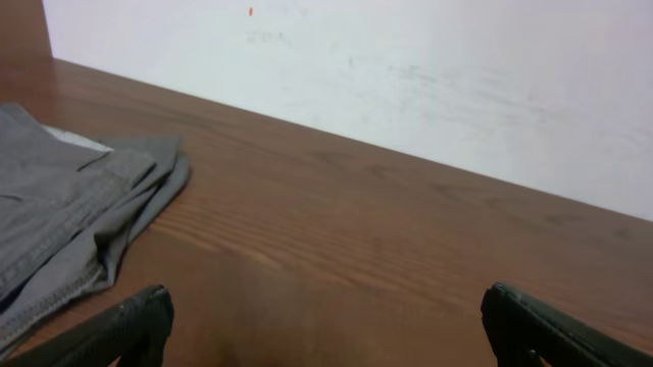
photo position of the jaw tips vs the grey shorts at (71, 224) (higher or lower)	lower
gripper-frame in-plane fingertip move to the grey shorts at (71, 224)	left: 20.7 centimetres, then down: 7.4 centimetres
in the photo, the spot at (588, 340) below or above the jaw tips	below
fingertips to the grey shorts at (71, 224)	26.8 centimetres
